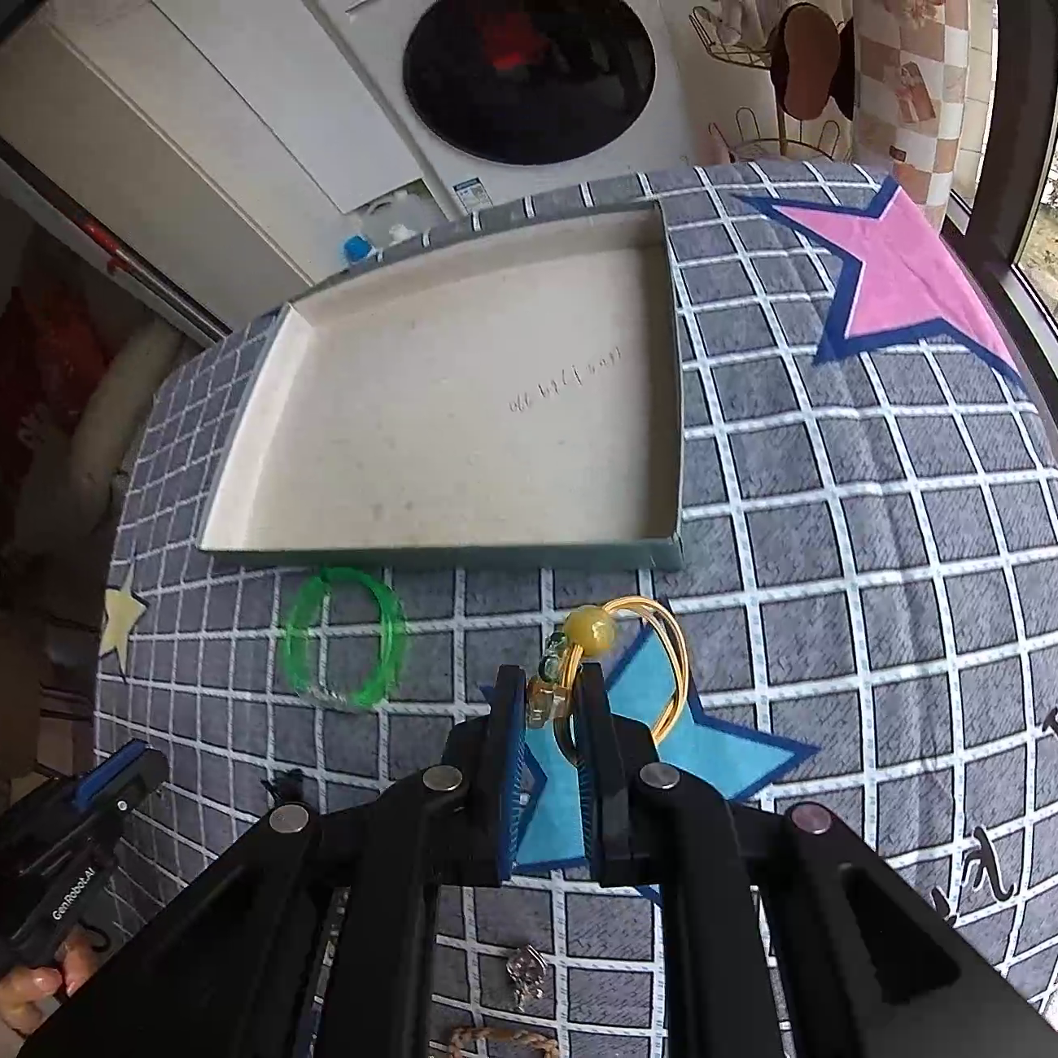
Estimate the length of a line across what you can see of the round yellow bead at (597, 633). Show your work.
Real size ≈ 1.3 cm
Edge pixels: (571, 613), (612, 645)
Size in the image = sqrt((612 - 571)^2 + (645 - 613)^2) = 52 px
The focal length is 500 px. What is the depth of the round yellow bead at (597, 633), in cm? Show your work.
Depth = focal length * real size / size in the image = 500 * 1.3 / 52 = 12.5 cm
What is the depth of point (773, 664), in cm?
18.0
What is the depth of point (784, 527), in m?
0.193
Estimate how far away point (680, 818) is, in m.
0.063
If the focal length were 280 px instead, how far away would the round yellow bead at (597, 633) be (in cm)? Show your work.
Depth = focal length * real size / size in the image = 280 * 1.3 / 52 = 7.0 cm
